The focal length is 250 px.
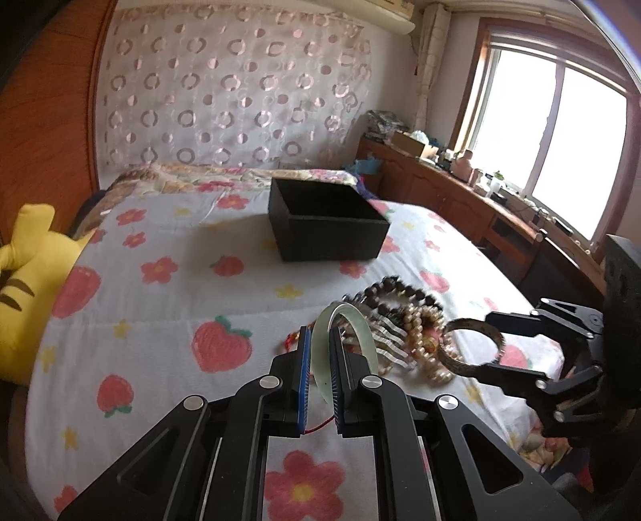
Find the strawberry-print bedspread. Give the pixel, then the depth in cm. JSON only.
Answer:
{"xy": [160, 320], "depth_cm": 17.7}

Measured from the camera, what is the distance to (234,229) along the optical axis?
0.307 meters

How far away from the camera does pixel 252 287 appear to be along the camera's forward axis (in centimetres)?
23.4

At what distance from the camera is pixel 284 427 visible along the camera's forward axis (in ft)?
0.216

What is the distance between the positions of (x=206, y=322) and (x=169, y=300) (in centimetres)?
4.6

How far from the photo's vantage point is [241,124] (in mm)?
1668

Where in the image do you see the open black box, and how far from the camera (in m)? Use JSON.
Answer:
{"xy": [328, 228], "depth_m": 0.259}

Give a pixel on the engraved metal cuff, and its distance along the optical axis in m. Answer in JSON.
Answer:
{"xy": [472, 344], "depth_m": 0.231}

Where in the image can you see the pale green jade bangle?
(348, 340)

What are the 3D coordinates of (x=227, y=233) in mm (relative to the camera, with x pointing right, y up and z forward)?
(-118, 50, 296)

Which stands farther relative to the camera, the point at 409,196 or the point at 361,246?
the point at 409,196

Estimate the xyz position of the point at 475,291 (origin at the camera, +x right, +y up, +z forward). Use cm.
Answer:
(23.5, -2.8, 31.9)

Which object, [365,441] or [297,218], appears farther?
[297,218]

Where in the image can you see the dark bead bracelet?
[396, 292]

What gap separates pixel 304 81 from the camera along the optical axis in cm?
157.9

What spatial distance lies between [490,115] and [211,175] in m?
2.158

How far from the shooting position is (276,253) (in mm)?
285

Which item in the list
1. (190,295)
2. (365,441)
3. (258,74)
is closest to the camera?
(365,441)

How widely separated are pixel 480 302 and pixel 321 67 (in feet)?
7.045

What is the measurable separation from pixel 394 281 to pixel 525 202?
63.95 inches

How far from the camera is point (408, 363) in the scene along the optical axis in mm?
200

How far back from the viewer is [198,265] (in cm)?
24.0
